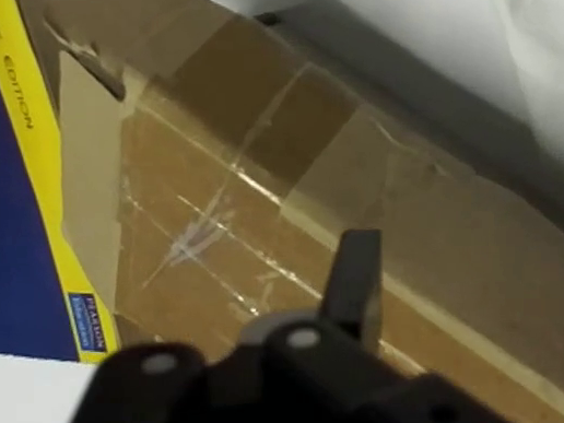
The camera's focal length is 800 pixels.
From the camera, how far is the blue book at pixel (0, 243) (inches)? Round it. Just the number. 14
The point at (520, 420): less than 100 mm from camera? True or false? false
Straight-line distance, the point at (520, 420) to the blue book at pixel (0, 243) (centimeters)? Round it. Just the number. 24
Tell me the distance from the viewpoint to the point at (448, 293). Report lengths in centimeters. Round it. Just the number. 21
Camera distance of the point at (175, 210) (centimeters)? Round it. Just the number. 26
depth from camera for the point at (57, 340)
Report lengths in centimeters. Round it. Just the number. 36
